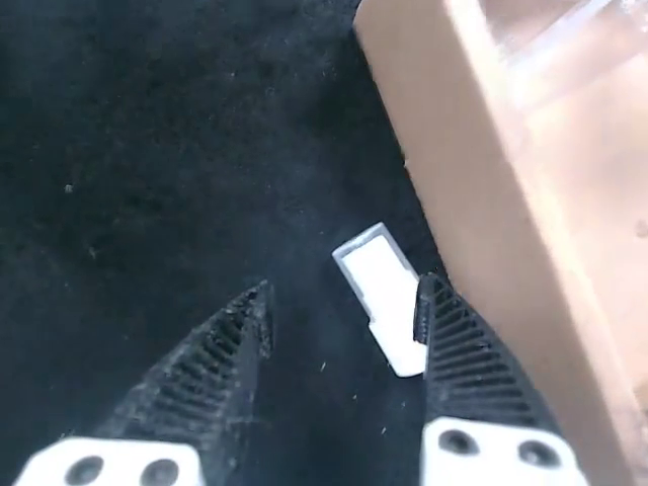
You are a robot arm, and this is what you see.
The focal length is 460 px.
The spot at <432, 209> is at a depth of 15.4 centimetres.
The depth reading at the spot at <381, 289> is 15.4 centimetres.
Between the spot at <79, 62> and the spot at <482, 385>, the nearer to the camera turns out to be the spot at <482, 385>.
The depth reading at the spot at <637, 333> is 16.4 centimetres.
